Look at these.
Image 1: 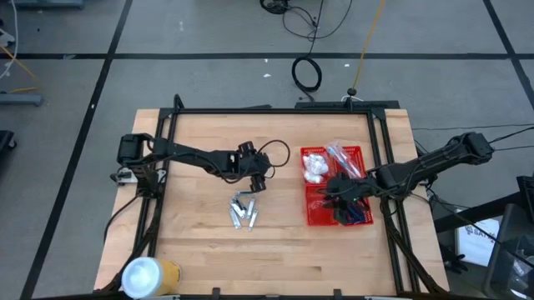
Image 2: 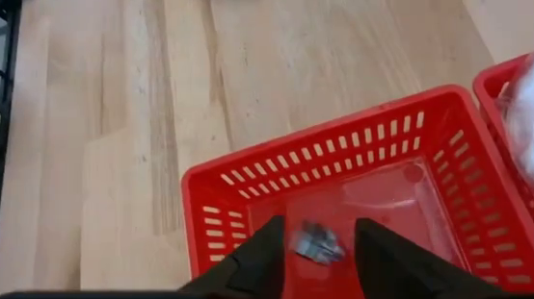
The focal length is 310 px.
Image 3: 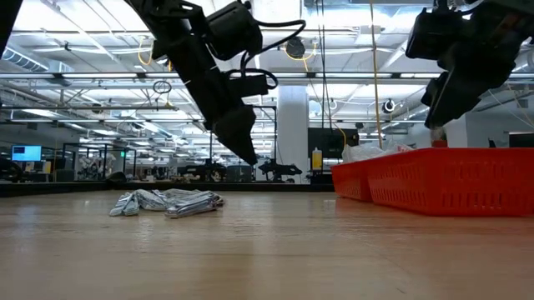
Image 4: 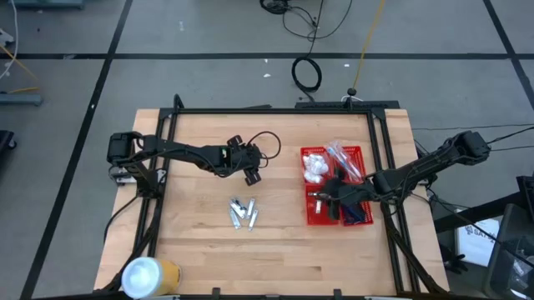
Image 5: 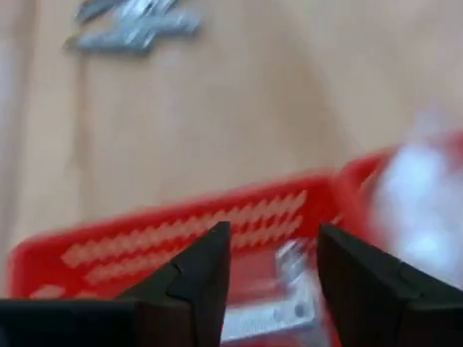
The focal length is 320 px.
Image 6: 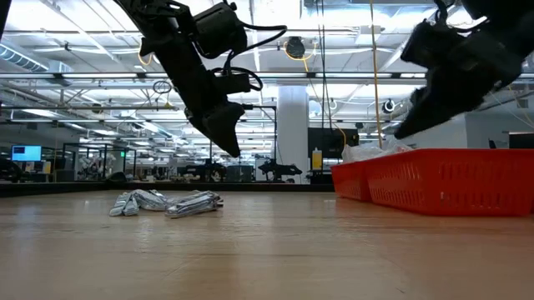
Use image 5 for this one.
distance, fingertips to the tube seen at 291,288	3 in
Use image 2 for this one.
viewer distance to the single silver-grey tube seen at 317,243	7 in
